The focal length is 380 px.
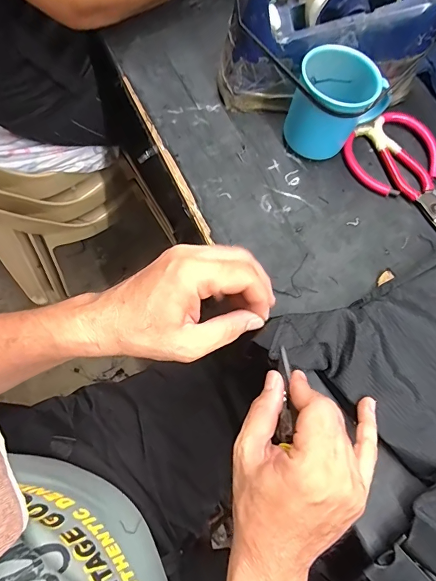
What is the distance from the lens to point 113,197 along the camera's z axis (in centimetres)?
78.7

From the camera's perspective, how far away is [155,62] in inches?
17.39

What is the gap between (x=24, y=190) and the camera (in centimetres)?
63.0

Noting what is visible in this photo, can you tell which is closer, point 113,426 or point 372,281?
point 372,281

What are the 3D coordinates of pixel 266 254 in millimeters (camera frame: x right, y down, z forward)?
(49, -37, 383)

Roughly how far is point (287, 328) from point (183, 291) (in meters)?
0.11

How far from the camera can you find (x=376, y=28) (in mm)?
349

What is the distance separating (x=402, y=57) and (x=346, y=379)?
0.32 meters

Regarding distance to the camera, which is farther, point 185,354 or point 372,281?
point 372,281

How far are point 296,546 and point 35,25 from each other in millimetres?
591

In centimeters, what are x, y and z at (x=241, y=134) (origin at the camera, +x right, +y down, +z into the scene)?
(2.6, -17.3, 42.1)

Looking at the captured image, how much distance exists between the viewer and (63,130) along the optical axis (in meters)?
0.57

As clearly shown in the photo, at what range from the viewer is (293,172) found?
41.2 cm

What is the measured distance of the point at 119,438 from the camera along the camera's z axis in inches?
16.90

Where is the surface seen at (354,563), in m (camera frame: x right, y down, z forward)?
(0.111, 0.222, 0.308)

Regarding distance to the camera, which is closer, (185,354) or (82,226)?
(185,354)

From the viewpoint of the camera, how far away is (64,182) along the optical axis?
2.176 feet

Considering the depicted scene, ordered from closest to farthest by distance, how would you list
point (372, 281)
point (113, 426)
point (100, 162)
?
point (372, 281) → point (113, 426) → point (100, 162)

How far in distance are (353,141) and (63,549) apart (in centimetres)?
46.5

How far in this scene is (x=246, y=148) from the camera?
41.6 cm

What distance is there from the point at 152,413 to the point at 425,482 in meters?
0.28

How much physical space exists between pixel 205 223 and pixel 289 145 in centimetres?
12.9

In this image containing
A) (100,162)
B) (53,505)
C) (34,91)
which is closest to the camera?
(53,505)
